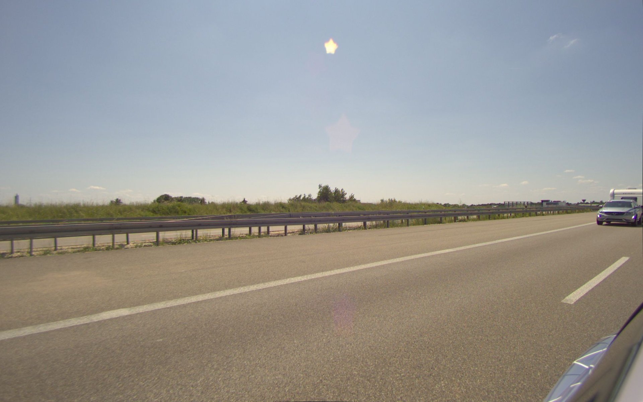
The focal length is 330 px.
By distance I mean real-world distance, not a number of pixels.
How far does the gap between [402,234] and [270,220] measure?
5.66 meters

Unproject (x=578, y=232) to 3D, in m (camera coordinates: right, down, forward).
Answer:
(11.85, 1.56, 15.10)

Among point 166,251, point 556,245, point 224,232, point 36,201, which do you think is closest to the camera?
point 166,251

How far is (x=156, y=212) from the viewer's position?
25.4m

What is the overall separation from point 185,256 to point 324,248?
397cm

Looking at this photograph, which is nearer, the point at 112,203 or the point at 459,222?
the point at 459,222

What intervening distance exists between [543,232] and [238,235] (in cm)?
1366

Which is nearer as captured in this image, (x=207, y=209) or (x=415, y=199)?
(x=207, y=209)

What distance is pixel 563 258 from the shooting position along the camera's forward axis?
857 cm

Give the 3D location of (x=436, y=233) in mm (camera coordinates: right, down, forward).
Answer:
(5258, 1545, 14686)

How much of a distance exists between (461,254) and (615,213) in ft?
61.1

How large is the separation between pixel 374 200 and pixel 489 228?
1032 inches

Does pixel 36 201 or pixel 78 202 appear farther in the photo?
pixel 78 202

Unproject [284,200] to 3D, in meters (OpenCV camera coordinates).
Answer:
(-3.45, 0.30, 34.70)

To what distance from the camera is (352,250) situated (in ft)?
31.8

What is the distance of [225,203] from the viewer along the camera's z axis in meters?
29.8

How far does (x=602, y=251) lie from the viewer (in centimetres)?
970

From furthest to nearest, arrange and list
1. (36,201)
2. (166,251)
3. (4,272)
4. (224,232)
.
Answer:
1. (36,201)
2. (224,232)
3. (166,251)
4. (4,272)

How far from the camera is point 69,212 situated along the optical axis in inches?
852

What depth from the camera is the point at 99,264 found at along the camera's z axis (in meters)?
7.66

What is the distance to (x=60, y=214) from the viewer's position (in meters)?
21.1

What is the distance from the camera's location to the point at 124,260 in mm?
8214

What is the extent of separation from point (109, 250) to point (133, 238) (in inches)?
172
